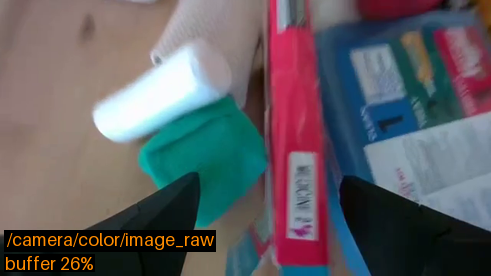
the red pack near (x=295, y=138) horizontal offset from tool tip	8mm to the right
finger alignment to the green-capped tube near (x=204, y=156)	30mm to the left and 10mm up
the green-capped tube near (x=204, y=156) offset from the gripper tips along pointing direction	7mm
